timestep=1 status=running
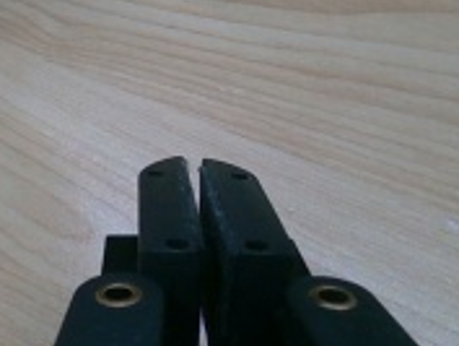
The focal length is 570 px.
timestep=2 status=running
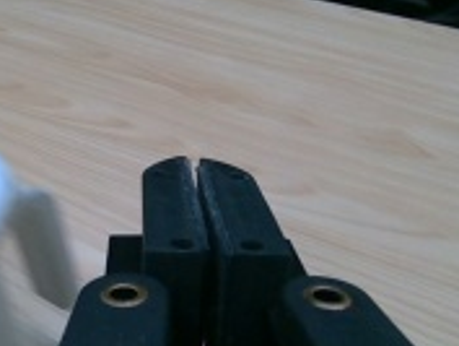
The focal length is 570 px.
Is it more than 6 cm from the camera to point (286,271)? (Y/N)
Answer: Y
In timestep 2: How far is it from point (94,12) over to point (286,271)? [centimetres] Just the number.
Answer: 43.8
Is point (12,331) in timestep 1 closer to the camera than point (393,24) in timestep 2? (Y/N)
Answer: Y
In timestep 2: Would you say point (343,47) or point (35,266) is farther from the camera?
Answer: point (343,47)
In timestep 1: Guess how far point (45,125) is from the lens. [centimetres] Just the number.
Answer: 16.7
